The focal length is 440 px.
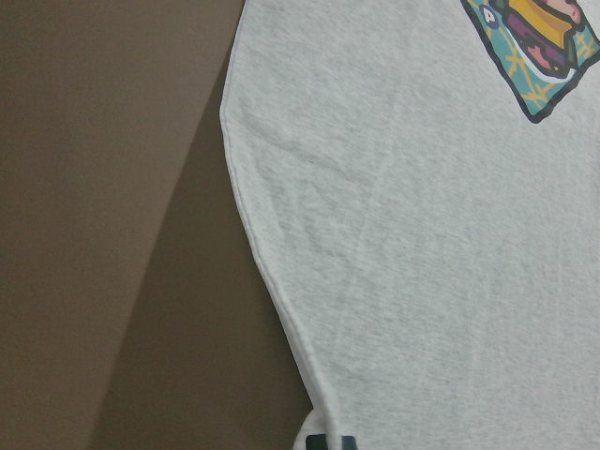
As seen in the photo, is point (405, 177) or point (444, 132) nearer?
point (405, 177)

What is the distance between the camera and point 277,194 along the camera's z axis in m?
0.262

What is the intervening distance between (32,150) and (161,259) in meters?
0.079

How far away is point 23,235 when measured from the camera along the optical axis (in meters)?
0.200

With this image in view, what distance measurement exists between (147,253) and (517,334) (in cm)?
28.2

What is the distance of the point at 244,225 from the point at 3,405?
13.9 centimetres

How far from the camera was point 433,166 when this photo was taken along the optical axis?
1.062 ft

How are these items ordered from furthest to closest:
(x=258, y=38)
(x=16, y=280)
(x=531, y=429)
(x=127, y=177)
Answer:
(x=531, y=429) > (x=258, y=38) > (x=127, y=177) > (x=16, y=280)

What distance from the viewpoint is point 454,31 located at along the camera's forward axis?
35.6 centimetres

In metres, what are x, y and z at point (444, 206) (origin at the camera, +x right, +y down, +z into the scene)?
(0.107, -0.015, 0.324)

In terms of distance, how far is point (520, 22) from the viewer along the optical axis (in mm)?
402

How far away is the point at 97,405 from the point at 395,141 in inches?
9.54

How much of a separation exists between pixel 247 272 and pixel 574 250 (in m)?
0.310

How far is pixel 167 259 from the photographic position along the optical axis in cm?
22.7

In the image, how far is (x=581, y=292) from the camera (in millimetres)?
386

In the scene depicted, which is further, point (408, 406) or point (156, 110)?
point (408, 406)

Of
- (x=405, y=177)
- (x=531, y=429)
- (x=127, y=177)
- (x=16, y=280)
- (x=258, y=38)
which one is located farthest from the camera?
(x=531, y=429)

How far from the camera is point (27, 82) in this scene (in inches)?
8.24

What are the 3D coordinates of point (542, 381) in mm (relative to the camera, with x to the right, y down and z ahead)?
(192, 122, 346)

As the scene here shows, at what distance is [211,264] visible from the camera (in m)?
0.237

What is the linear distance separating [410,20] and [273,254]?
21.7cm

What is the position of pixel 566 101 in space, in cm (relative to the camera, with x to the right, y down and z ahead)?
(25.5, -12.1, 41.7)

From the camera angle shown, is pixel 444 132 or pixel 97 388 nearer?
pixel 97 388
